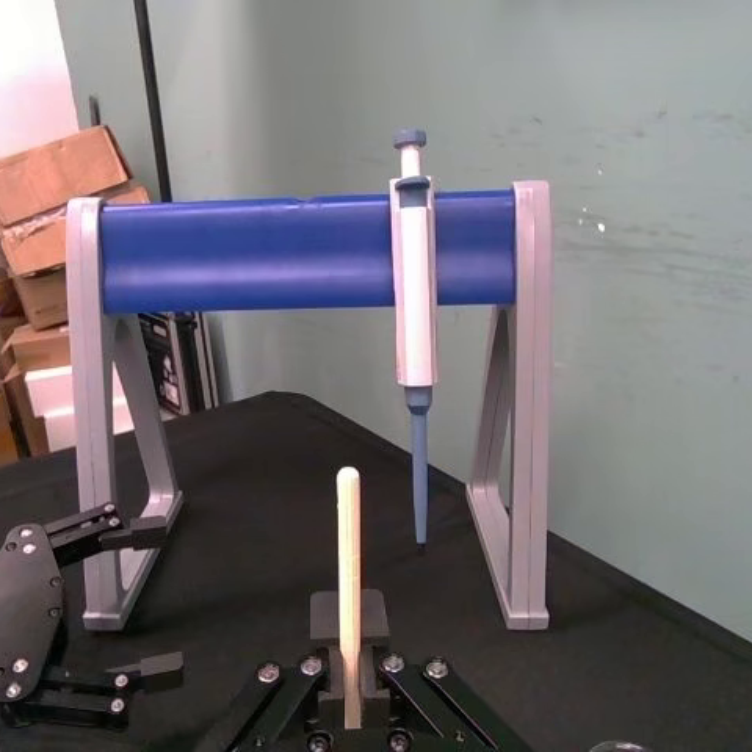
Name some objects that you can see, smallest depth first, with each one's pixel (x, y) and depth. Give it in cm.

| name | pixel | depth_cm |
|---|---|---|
| blue and gray rack | [414, 249] | 34.5 |
| white and blue pipette | [411, 195] | 34.5 |
| black metal stand | [148, 57] | 92.0 |
| cardboard box | [35, 245] | 152.5 |
| cardboard box | [32, 350] | 157.2 |
| cardboard box | [43, 296] | 159.3 |
| cardboard box | [33, 428] | 168.7 |

